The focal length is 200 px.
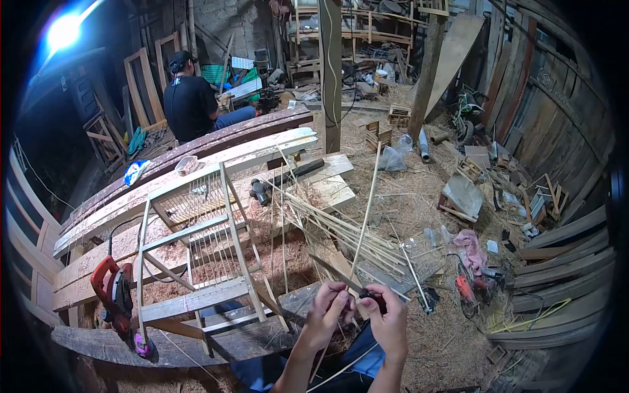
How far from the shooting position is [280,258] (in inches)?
36.89

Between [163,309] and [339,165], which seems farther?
[339,165]

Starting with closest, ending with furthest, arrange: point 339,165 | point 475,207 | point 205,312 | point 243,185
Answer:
1. point 205,312
2. point 243,185
3. point 339,165
4. point 475,207

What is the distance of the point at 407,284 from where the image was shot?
1.427ft

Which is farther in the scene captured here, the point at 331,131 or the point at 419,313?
the point at 331,131

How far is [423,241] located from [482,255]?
0.975 meters

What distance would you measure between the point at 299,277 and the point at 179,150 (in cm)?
86.7

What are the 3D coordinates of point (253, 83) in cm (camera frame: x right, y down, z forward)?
(-80.0, -149.0, 218.5)

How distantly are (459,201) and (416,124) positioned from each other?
78.4 cm

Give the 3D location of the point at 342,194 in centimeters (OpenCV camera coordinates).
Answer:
(8.8, -1.7, 64.4)

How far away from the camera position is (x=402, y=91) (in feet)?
7.587

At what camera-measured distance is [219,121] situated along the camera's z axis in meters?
1.379

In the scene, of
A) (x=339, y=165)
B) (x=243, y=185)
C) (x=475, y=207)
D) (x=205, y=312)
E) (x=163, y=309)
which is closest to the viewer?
(x=163, y=309)

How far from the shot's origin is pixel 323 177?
2.275 feet

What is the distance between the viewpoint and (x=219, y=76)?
258.6 centimetres

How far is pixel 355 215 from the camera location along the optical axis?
1.227m

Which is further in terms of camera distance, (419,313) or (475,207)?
(475,207)

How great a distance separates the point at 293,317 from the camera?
1.296 feet

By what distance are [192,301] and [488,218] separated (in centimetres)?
188.8

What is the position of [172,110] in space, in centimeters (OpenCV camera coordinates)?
(-104.9, -65.5, 109.6)

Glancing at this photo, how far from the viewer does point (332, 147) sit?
1.329 meters

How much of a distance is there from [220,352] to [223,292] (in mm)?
263

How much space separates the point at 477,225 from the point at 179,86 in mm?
2373
